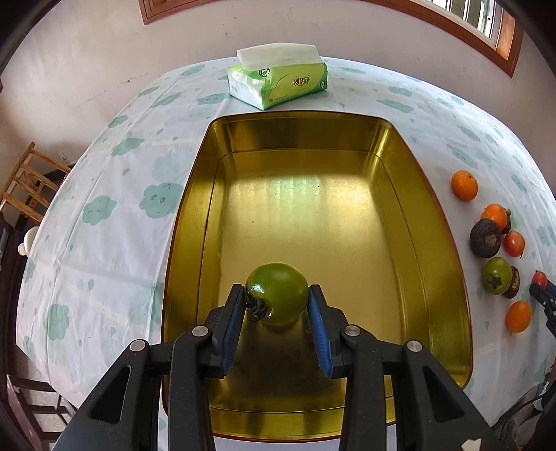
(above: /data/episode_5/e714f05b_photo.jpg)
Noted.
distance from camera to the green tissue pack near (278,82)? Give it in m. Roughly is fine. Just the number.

0.23

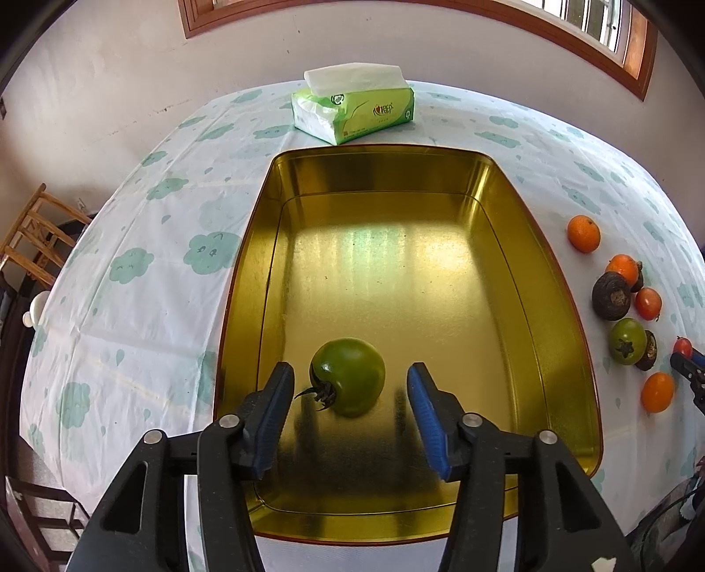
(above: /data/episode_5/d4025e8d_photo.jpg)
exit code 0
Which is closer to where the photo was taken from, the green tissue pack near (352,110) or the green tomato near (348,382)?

green tomato

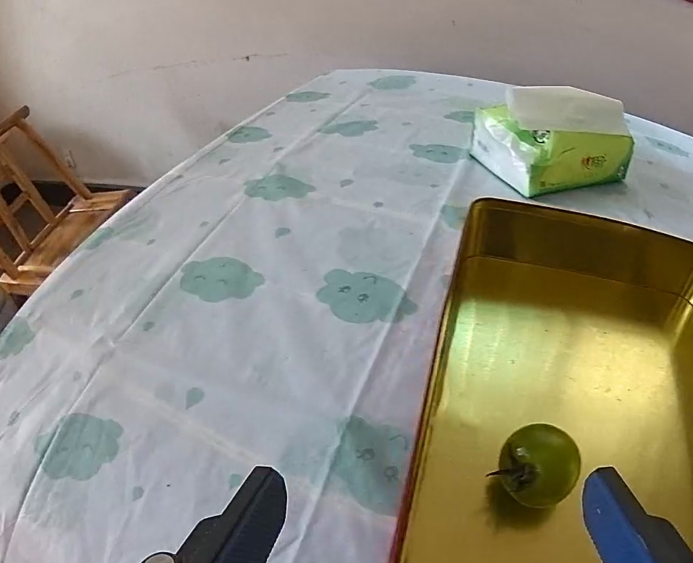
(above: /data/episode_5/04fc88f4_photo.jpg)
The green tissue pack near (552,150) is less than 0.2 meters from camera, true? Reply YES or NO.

NO.

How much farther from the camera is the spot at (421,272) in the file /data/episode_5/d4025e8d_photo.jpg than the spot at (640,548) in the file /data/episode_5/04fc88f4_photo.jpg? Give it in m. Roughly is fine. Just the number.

0.12

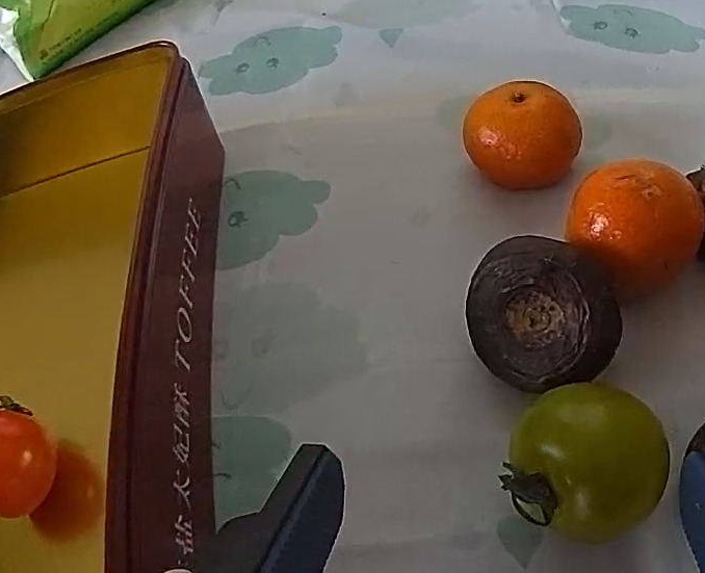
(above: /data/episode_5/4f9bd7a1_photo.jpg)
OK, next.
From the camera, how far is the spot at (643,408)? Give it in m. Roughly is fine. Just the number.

0.13

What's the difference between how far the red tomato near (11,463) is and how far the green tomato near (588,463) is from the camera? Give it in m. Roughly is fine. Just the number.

0.04

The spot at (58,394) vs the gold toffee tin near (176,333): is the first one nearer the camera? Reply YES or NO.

NO.

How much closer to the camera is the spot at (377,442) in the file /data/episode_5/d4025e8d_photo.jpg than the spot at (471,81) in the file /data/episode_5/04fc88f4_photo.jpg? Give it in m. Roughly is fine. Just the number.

0.49

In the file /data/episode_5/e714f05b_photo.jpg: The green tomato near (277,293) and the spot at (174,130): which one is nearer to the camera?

green tomato near (277,293)

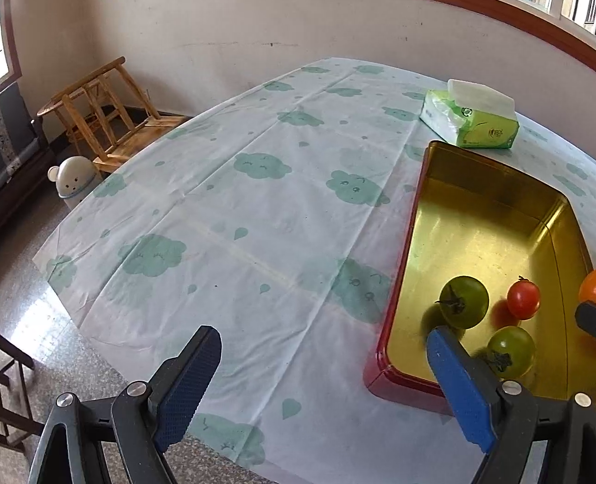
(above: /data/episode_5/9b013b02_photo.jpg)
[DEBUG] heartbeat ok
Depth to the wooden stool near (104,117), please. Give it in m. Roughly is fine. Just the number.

0.93

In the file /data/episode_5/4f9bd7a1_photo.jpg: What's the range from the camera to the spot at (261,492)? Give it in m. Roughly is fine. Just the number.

0.17

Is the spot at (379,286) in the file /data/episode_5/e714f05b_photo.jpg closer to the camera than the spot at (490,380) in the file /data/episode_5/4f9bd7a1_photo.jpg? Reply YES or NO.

YES.

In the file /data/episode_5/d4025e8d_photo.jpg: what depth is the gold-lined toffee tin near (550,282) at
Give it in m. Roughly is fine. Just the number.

0.13

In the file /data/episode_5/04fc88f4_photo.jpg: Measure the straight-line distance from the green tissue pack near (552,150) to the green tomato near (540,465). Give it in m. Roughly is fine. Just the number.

0.28

